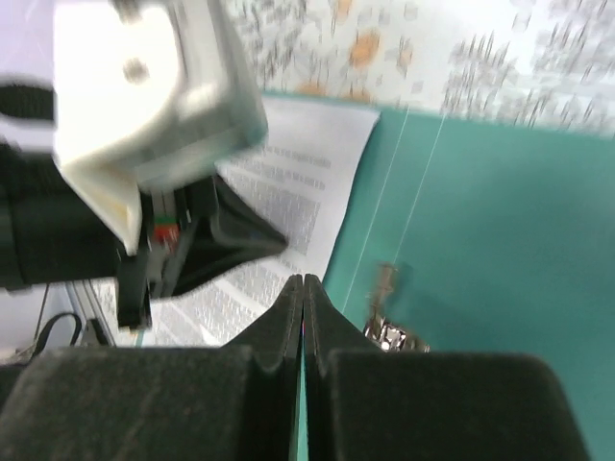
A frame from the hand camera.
<question>Need depth of the point at (121,180) from the camera. In cm, please. Digits only.</question>
<answer>9.5</answer>
<question>Could you tell me how far apart the point at (121,180) and the point at (89,224) really are (cm)? Digits only.</question>
<answer>5.9</answer>
<question>What distance is there between the point at (317,293) and the point at (167,232) (cm)? Digits only.</question>
<answer>5.5</answer>
<question>Quick one: depth of the point at (519,192) (cm)? Digits only.</question>
<answer>15.8</answer>
<question>Pick the farther one: the point at (38,329) or the point at (167,232).</question>
<answer>point at (38,329)</answer>
<question>What distance separates the point at (366,76) from the camera (cm)? Digits only.</question>
<answer>21.5</answer>
<question>Tell me: the point at (89,224) or the point at (317,293), which is nearer the camera?</question>
<answer>point at (317,293)</answer>
<question>Tell me how far it is between the point at (366,76) and the point at (38,329). In cm, please. Digits only.</question>
<answer>76.2</answer>
